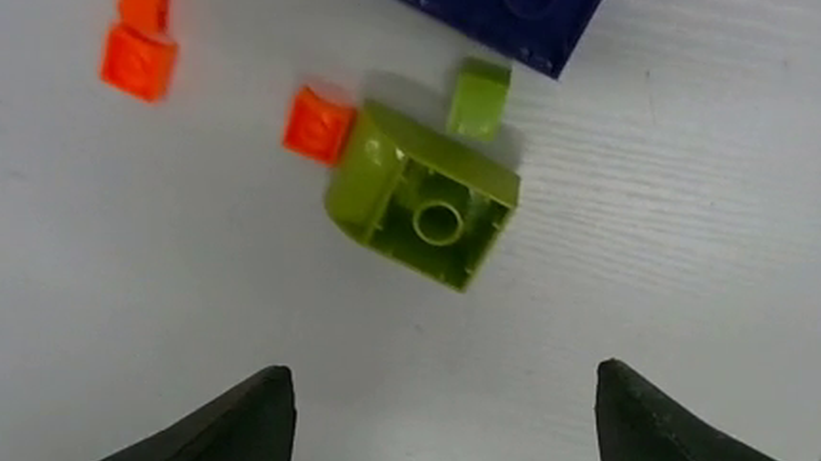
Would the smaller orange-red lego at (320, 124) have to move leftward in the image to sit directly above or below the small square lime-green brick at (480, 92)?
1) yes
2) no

2

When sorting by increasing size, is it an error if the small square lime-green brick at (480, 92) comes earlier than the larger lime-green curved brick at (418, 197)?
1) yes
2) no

2

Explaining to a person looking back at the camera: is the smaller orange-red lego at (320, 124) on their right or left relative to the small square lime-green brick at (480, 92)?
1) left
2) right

2

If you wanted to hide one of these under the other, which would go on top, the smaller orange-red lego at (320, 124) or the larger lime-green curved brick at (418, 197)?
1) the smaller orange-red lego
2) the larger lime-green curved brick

2

